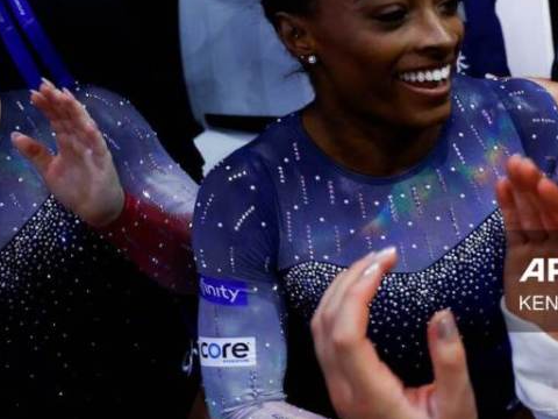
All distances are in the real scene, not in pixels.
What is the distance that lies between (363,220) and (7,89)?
1.21 feet

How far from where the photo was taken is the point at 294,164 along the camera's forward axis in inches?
35.3

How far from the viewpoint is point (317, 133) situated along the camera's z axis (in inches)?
35.2

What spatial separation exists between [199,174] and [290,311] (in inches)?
7.0

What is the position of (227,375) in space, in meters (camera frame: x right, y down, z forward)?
(-0.05, 0.16, 0.92)

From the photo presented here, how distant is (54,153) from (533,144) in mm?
471

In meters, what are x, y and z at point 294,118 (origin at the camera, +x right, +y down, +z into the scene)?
(0.02, -0.09, 0.91)

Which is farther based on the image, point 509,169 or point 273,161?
point 273,161

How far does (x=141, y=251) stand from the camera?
3.21ft

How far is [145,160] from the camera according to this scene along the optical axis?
95cm

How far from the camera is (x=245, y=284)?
0.90m

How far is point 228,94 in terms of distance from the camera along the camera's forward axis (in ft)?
3.08

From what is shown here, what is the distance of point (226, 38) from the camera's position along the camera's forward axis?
0.92 meters

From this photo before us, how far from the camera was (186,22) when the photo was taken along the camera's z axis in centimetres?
91

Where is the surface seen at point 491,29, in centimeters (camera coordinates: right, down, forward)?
(20, -17, 86)

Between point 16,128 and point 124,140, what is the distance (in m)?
0.10

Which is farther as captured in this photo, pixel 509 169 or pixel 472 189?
pixel 472 189

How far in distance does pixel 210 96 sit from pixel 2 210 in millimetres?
237

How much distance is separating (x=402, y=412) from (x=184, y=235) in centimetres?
36

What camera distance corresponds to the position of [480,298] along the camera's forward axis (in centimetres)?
89

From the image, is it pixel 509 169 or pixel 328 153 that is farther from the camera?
pixel 328 153
